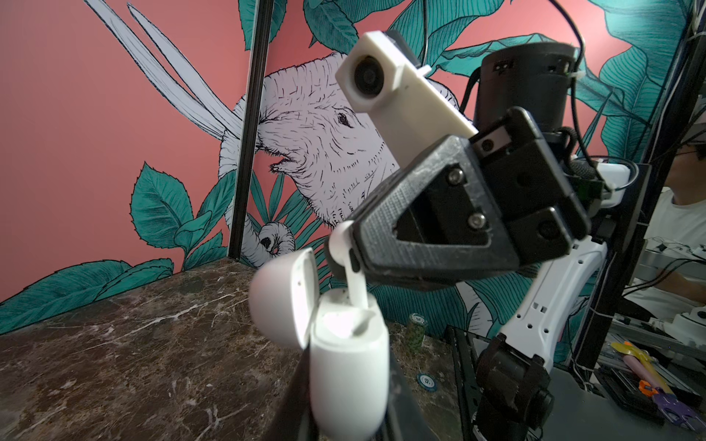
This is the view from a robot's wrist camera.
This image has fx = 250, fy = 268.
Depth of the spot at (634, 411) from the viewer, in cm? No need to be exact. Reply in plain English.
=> In this image, the depth of the spot at (634, 411) is roughly 51 cm.
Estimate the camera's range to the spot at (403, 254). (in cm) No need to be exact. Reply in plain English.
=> The z-distance from the camera to the spot at (403, 254) is 9 cm.
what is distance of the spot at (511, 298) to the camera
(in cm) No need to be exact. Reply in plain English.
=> Relative to the camera, the spot at (511, 298) sits at a depth of 64 cm.
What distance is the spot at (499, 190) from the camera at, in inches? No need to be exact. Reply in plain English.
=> The range from the camera to the spot at (499, 190) is 5 in.
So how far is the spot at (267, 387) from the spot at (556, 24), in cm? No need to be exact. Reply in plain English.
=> Taking depth into account, the spot at (267, 387) and the spot at (556, 24) are 92 cm apart.
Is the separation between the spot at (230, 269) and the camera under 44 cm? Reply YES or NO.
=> NO
